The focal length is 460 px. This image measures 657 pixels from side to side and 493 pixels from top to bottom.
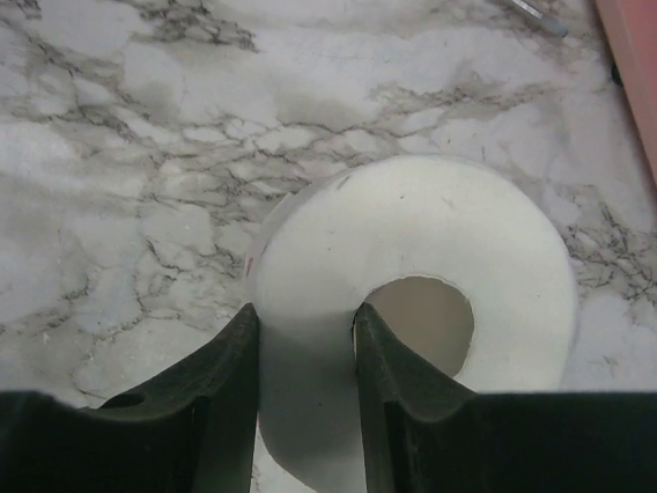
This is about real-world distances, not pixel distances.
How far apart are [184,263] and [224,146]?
75mm

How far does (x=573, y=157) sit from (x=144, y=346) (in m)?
0.311

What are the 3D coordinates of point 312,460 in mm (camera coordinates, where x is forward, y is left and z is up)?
(148, 5, -70)

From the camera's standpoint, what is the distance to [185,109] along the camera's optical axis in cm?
27.2

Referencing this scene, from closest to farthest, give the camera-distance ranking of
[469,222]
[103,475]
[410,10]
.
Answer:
[103,475]
[469,222]
[410,10]

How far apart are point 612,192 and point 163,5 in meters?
0.322

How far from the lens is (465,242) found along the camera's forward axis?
149 millimetres

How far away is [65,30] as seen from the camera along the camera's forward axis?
0.852 feet

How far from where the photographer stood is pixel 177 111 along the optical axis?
272mm

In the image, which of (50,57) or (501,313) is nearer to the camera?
(501,313)

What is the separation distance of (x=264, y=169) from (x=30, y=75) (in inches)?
5.56

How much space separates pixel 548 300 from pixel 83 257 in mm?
247

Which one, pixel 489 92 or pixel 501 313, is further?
pixel 489 92

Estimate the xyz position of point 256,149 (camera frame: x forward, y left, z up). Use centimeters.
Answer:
(28.0, 4.4, 5.9)

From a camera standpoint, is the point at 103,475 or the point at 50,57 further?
the point at 50,57

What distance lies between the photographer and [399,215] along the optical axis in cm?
14.3

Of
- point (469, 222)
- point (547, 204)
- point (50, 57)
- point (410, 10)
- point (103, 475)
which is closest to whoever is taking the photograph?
point (103, 475)

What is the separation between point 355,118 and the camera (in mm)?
289

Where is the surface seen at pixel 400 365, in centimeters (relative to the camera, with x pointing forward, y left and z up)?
(9.1, -1.5, -2.4)

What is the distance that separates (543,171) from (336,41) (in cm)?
16.5

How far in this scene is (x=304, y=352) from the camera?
142mm

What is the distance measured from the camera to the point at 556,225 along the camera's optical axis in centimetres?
31.5

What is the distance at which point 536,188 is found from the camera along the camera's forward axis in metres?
0.312
